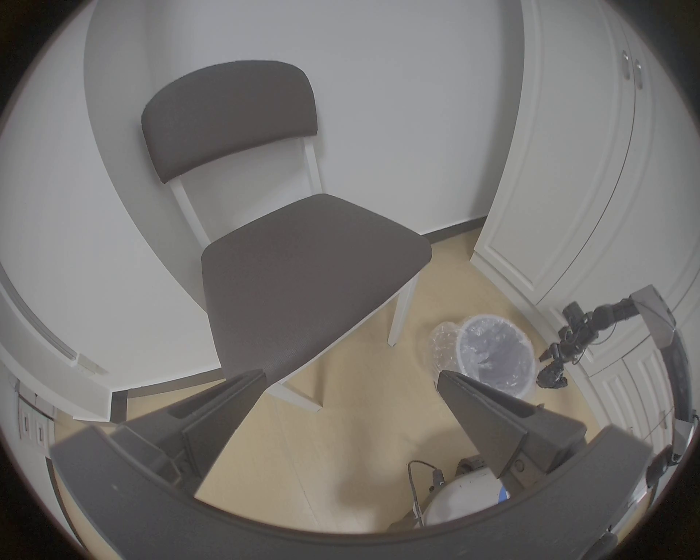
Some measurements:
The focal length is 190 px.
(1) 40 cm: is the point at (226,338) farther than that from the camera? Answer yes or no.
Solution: no
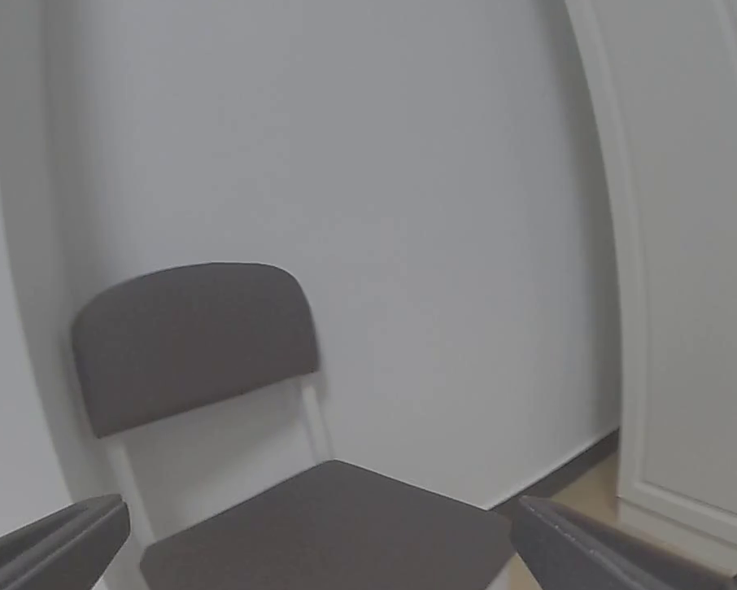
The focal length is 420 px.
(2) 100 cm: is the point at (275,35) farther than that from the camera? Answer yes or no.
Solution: no
